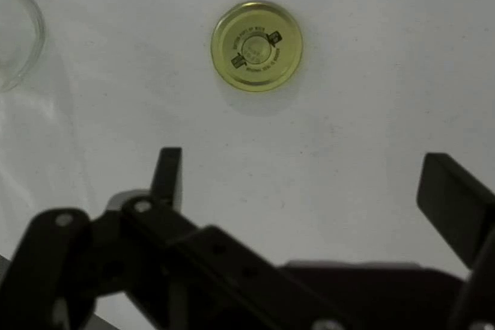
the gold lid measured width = 6.4 centimeters
